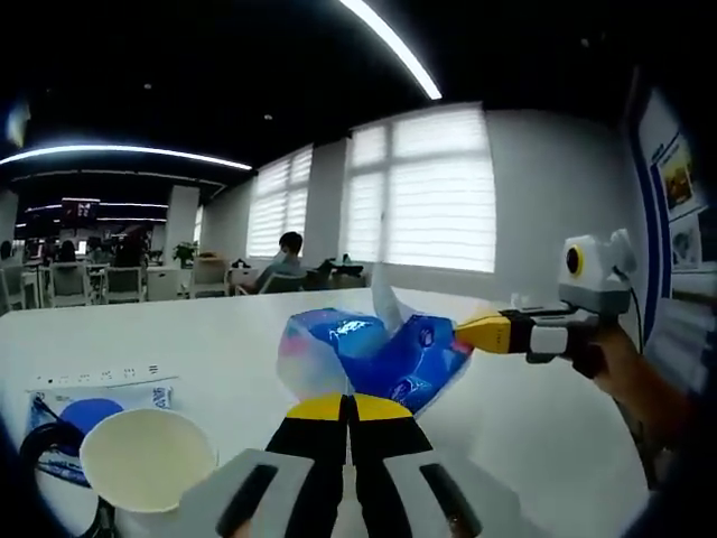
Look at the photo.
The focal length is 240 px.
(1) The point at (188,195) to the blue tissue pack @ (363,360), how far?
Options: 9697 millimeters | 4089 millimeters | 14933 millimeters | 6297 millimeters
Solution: 6297 millimeters
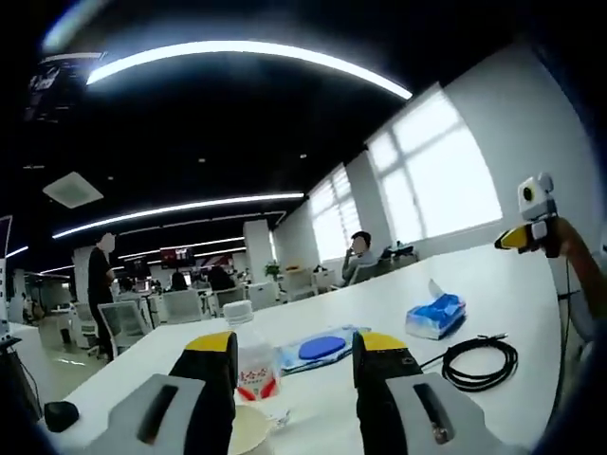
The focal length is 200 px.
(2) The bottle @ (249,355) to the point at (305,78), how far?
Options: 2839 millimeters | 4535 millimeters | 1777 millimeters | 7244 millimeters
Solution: 2839 millimeters
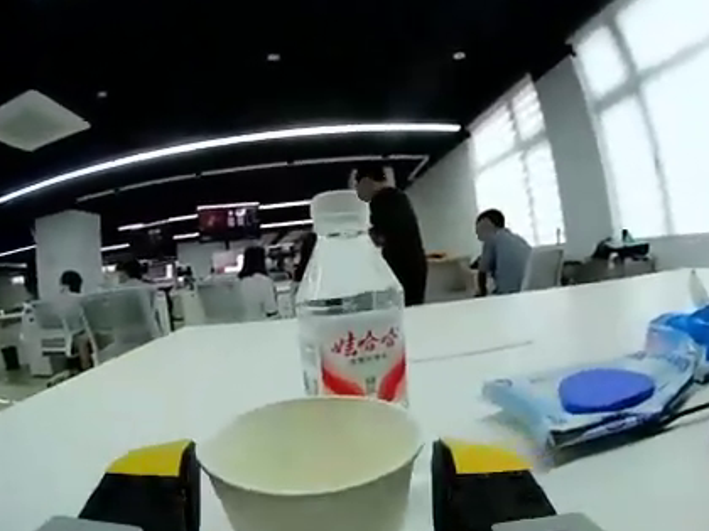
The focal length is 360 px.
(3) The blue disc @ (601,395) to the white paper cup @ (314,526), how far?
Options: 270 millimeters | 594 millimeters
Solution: 270 millimeters
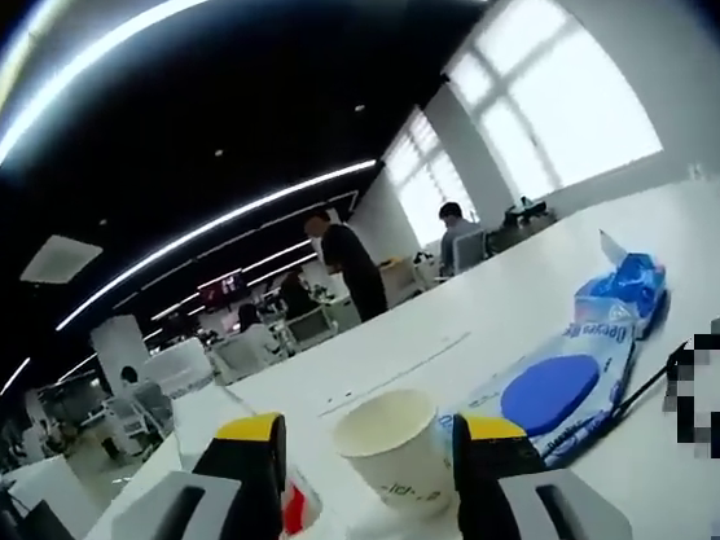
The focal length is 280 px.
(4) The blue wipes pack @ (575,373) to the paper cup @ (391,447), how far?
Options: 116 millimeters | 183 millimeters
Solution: 183 millimeters
